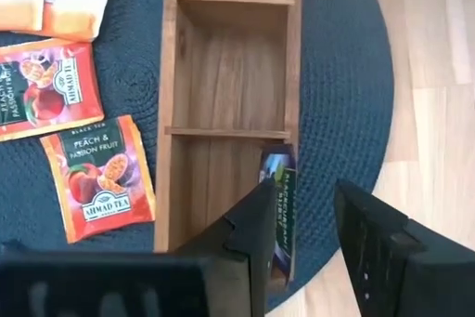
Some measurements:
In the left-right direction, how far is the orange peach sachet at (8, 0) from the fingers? Close to 196mm left.
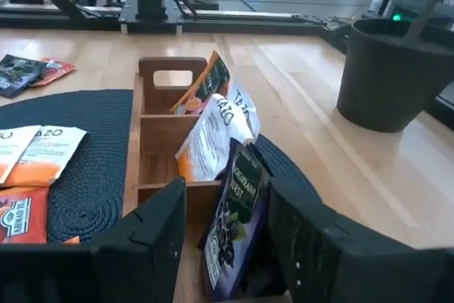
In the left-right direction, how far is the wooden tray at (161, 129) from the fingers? Close to 41mm left.
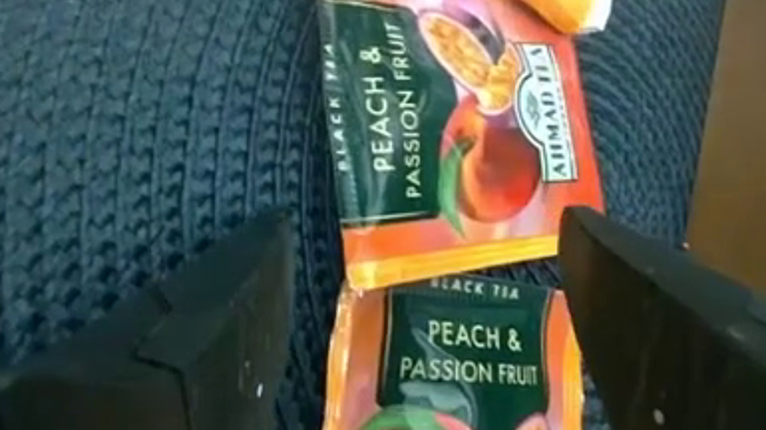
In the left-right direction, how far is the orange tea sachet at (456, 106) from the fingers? Close to 10mm right.
